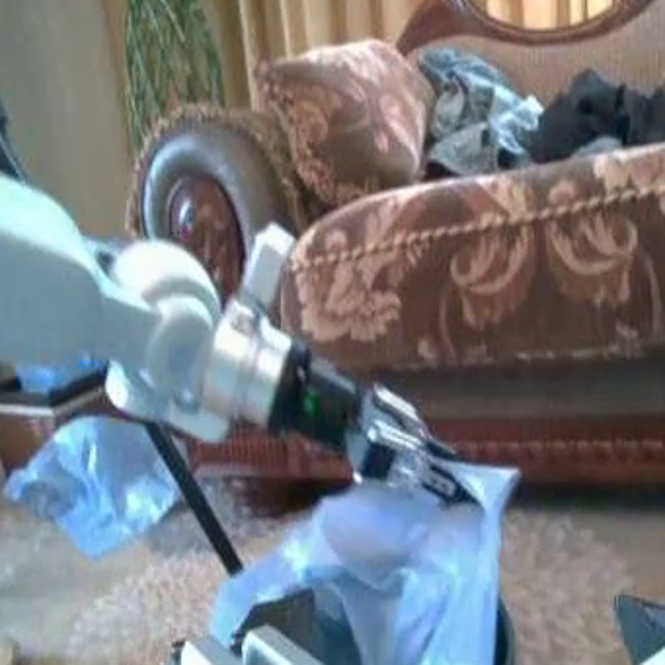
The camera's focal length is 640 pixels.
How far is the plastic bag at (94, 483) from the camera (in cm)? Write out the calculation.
True span ≈ 30.4 cm
Opposite edges: (51, 438), (141, 532)
Span in pixels = √((141 - 51)² + (532 - 438)²) = 130 px
Distance from the camera = focal length · true span / span in pixels = 640 · 30.4 / 130 = 149.7 cm
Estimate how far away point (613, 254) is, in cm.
92.1
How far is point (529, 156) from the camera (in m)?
1.41
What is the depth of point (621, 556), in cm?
103.4
